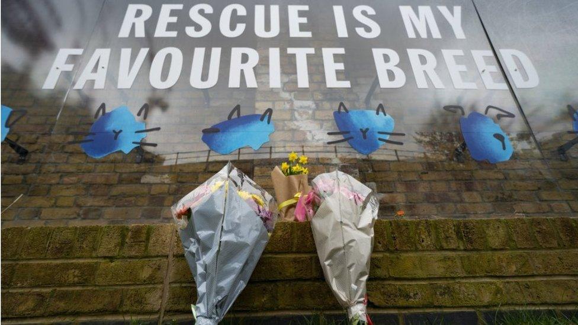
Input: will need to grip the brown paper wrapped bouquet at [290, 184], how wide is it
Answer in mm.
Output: 124
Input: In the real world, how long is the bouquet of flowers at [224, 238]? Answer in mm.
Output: 395
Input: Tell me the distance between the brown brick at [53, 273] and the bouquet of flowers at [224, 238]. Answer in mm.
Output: 530
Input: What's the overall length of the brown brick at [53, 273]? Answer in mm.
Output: 228
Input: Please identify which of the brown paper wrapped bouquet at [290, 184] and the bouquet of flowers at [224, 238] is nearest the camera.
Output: bouquet of flowers
